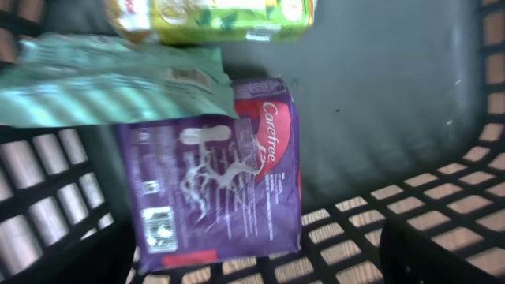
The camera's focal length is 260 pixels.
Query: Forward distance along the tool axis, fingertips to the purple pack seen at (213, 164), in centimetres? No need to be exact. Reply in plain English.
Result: In the gripper's forward direction, the gap from the tips to the purple pack seen at (213, 164) measures 7 cm.
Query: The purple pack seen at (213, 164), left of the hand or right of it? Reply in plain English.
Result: Measured against the claw, the purple pack seen at (213, 164) lies left.
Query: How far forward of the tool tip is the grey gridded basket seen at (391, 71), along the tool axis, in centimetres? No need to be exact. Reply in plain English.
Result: The axial distance from the jaws to the grey gridded basket seen at (391, 71) is 17 cm.
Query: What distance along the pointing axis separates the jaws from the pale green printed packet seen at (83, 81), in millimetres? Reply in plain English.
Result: Projected onto the approach axis, the distance from the fingertips to the pale green printed packet seen at (83, 81) comes to 64 mm.
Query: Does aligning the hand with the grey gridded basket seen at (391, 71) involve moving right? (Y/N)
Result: Y
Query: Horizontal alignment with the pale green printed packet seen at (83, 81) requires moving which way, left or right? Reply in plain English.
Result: For alignment with the pale green printed packet seen at (83, 81), the direction of travel is left.
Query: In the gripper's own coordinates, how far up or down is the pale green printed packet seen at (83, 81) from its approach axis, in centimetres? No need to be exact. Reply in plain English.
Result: The up/down offset of the pale green printed packet seen at (83, 81) from the tool axis, in the end effector's frame, is 4 cm up.
